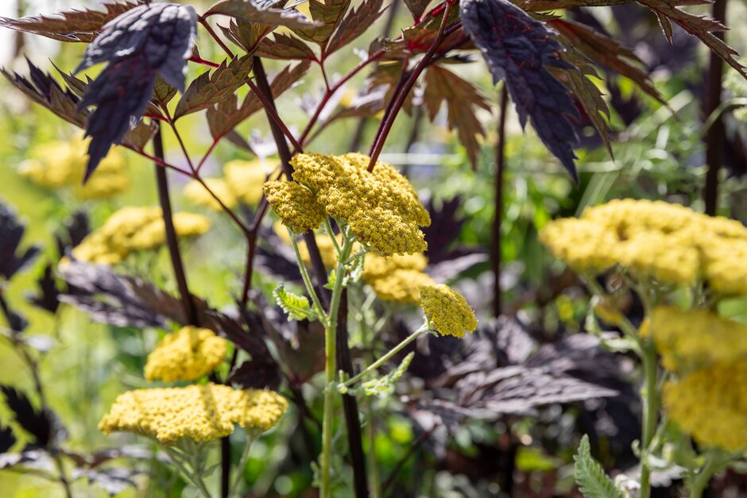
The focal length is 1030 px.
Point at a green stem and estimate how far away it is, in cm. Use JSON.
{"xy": [385, 357], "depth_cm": 45.8}
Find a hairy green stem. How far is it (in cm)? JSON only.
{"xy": [306, 276], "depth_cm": 45.9}
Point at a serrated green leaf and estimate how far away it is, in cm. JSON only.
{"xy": [214, 86], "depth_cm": 44.3}
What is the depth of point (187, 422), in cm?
48.0
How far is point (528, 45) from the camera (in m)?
0.42
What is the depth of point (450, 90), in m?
0.56
